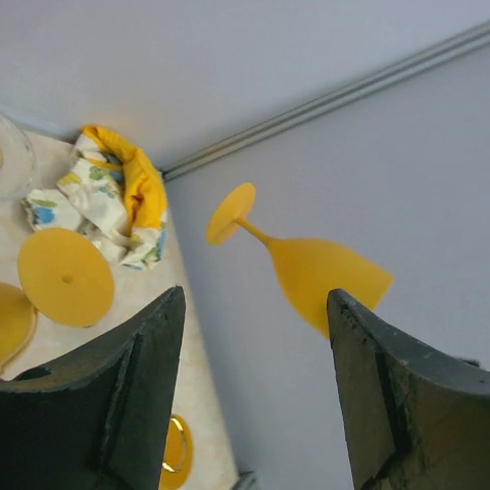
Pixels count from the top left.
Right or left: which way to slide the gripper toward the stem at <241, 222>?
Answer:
Left
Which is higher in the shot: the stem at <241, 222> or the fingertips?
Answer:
The stem at <241, 222>
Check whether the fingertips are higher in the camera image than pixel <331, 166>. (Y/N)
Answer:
N
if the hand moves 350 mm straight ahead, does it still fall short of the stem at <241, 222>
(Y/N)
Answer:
N
